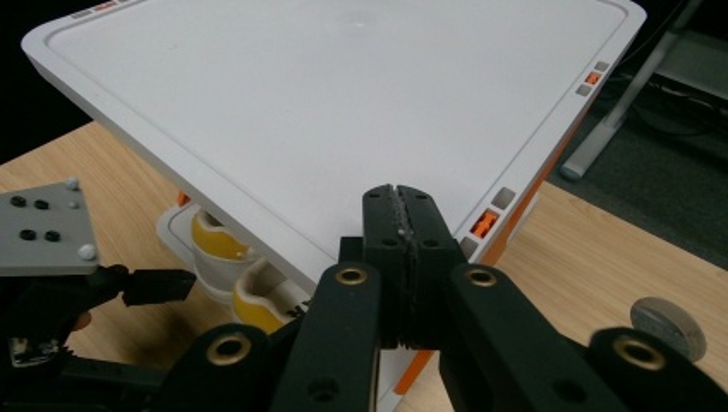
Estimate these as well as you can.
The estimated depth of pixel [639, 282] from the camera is 30 centimetres.
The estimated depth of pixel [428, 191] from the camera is 13 centimetres.
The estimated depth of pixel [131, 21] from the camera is 20 centimetres.
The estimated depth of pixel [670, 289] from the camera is 29 centimetres.
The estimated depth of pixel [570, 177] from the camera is 126 centimetres.
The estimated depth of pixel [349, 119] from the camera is 15 centimetres.
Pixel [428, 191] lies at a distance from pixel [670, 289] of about 29 centimetres.
